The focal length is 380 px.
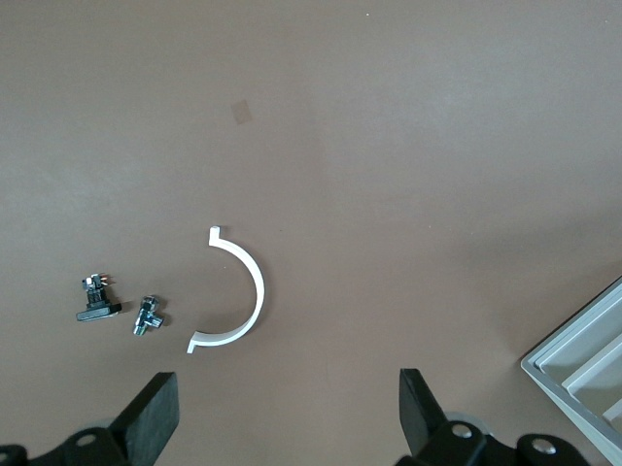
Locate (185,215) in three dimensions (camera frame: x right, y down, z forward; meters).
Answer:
(-0.188, -0.032, 0.548)

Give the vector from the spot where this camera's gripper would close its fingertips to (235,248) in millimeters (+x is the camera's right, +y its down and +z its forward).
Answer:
(-103, -47, 381)

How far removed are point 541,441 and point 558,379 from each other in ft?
1.820

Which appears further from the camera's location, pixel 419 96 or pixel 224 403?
pixel 224 403

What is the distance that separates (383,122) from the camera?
1.728ft

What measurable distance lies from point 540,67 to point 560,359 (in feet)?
1.380

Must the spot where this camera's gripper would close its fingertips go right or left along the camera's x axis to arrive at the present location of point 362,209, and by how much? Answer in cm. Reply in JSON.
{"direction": "right", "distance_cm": 8.1}

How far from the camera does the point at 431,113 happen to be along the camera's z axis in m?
0.524

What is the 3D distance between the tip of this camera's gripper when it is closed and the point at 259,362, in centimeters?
44.6

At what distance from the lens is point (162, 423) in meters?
0.136

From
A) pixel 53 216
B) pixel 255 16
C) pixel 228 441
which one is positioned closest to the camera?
pixel 255 16

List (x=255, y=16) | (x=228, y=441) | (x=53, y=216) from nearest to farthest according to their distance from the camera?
(x=255, y=16) → (x=53, y=216) → (x=228, y=441)

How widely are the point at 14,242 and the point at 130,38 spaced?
34.3 centimetres

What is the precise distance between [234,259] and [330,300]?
0.511ft

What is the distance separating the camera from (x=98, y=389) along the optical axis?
59.0 cm

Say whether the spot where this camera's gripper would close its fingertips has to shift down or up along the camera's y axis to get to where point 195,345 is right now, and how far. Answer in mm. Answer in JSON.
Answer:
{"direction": "down", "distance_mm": 101}

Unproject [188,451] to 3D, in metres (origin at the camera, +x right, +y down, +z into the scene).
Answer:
(-0.205, 0.349, 0.607)

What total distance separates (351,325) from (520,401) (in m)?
0.300

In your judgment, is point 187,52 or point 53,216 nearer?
point 187,52

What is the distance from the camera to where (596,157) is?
1.749 feet

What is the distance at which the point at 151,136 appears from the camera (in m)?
0.530

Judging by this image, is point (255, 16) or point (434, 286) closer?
point (255, 16)

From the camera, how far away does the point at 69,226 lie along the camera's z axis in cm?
55.0

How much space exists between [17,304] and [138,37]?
435 mm

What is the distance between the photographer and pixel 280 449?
0.607 meters

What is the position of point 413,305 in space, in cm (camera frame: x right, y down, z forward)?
(15.0, 10.3, 56.9)

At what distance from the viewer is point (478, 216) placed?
1.796 ft
